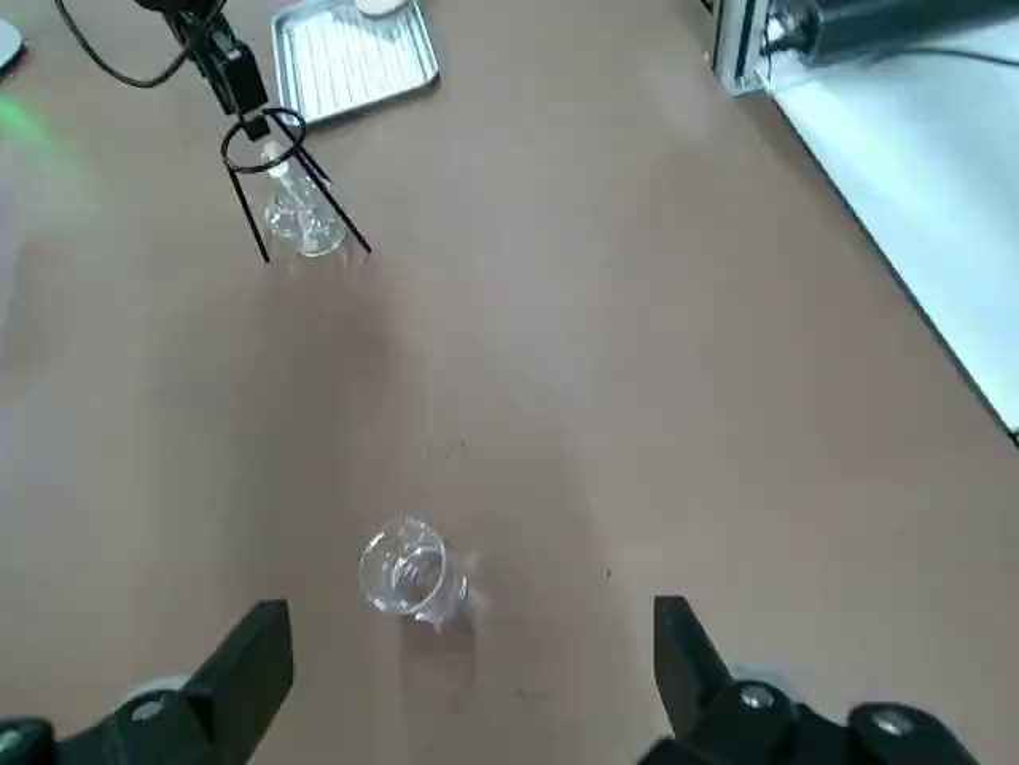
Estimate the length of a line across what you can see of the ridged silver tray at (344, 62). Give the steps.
Real size ~ 20.1 cm
Edges: (277, 72), (425, 28)
Apparent size = sqrt((425 - 277)**2 + (72 - 28)**2) = 154 px
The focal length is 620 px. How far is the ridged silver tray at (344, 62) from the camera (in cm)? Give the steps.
Distance = focal length * real size / apparent size = 620 * 20.1 / 154 = 80.9 cm
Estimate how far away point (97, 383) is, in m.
0.613
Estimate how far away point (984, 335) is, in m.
0.483
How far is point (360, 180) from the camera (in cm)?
68.4
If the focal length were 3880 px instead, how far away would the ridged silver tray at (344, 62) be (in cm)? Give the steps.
Distance = focal length * real size / apparent size = 3880 * 20.1 / 154 = 506.4 cm
